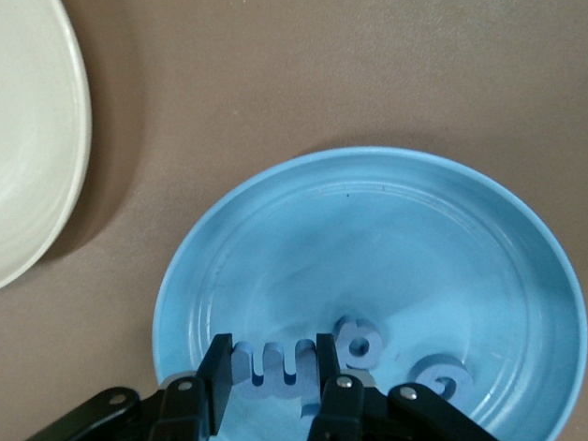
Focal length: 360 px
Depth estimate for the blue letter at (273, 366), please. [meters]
Around 0.147 m.
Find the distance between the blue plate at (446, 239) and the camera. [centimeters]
Estimated at 17.4 cm.
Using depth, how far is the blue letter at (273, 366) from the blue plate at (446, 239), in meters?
The distance is about 0.100 m.
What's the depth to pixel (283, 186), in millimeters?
164 mm from the camera.
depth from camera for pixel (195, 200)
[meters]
About 0.186 m from the camera.
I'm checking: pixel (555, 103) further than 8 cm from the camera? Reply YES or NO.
YES.
